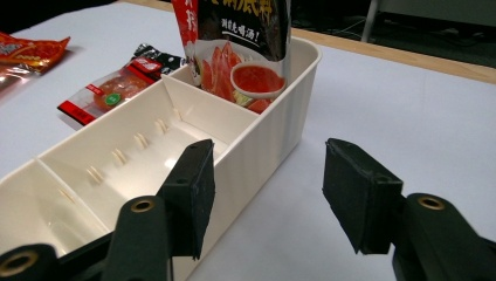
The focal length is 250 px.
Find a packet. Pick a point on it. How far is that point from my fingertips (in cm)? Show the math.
Where the fingertips would meet: pixel (267, 160), depth ≈ 11.2 cm
Packet: pixel (116, 87), depth ≈ 30.3 cm
Forward = object depth - fingertip depth = 30.3 - 11.2 = 19.1 cm
Right of the fingertips ≈ -16.5 cm
Down from the fingertips ≈ -7.3 cm
Straight-line distance = √(forward² + right² + down²) = √(19.1² + (-16.5)² + (-7.3)²) = 26.3 cm
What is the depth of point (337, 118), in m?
0.271
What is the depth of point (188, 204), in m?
0.071
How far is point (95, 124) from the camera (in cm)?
21.2
